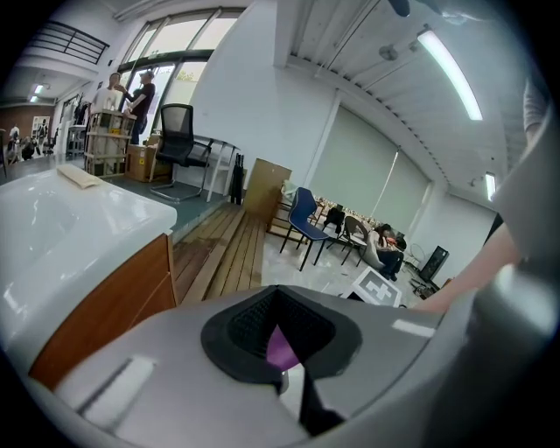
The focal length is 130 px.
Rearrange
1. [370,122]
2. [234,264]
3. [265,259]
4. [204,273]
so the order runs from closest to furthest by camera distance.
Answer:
[204,273]
[234,264]
[265,259]
[370,122]

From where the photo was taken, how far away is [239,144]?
1.873m

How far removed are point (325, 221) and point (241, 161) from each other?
5.924ft

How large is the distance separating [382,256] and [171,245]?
3.036 m

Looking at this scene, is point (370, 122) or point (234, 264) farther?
point (370, 122)

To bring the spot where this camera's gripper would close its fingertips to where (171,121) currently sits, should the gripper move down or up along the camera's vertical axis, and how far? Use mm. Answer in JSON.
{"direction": "up", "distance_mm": 1050}

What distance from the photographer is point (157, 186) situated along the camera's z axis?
1295mm

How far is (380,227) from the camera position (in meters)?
2.670

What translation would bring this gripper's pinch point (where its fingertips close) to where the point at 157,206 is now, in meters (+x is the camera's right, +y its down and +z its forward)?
(-0.181, -0.074, 0.046)

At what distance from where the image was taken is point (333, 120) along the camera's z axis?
177.8 centimetres

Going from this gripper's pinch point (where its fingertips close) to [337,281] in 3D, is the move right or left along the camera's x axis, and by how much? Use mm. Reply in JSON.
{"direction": "right", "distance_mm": 751}

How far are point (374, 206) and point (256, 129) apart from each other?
288.4 centimetres

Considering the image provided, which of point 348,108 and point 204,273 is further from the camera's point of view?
point 348,108

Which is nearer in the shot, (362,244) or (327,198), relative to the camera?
(362,244)

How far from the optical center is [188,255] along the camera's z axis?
78.4 centimetres

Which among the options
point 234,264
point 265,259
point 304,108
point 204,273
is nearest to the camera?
point 204,273

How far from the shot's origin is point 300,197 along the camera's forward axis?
4.800ft

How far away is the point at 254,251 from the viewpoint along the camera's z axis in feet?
4.180

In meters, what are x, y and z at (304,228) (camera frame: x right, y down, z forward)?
(0.322, 0.087, 1.431)

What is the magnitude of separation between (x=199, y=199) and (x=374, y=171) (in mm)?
3197

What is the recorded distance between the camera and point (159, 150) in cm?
106.2

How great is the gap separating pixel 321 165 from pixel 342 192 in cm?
70.0

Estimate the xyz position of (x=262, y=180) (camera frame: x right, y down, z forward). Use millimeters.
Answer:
(-206, -652, 2074)

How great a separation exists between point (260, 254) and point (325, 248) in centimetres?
137.1

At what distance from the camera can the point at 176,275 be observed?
0.614 metres

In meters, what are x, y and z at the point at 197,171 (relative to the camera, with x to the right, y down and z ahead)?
(-1.209, -0.767, 1.824)

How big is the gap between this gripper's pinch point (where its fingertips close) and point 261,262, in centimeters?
111.0
